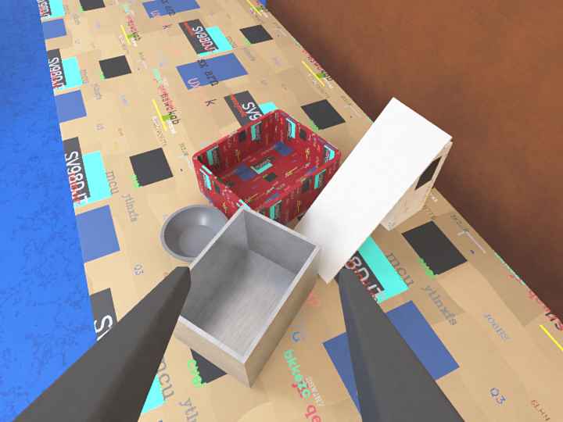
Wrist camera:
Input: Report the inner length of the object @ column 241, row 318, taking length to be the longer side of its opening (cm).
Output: 14.4
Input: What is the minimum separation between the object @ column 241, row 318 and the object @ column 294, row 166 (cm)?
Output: 1.0
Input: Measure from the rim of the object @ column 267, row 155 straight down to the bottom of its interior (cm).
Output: 6.0
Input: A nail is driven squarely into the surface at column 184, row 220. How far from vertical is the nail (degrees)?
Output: 51
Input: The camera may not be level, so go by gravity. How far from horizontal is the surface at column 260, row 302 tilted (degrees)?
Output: 0
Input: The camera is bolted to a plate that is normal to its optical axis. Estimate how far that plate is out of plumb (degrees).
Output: 52
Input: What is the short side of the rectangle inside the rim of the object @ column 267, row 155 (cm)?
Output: 13.6
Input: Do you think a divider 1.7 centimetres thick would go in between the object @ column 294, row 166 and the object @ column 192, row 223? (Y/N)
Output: N.
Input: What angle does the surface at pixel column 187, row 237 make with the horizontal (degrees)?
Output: 0
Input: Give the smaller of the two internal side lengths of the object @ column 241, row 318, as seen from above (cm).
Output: 10.1
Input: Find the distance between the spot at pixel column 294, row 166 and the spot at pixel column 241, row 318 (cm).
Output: 26.9
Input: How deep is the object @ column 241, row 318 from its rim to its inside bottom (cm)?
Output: 9.0
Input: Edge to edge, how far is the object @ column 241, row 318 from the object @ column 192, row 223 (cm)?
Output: 1.6
